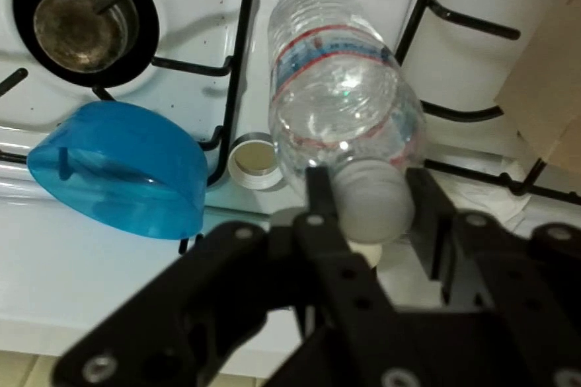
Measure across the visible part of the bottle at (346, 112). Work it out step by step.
True size ≈ 6.1 cm
Edge pixels: (269, 112), (422, 112)
Size in the image = 422 − 269 = 153 px
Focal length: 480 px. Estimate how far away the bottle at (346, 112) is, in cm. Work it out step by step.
Distance = focal length × true size / size in the image = 480 × 6.1 / 153 = 19.1 cm
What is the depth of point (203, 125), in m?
0.387
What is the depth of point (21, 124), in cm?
38.2
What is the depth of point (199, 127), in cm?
38.9
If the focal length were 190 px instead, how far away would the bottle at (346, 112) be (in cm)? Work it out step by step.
Distance = focal length × true size / size in the image = 190 × 6.1 / 153 = 7.6 cm
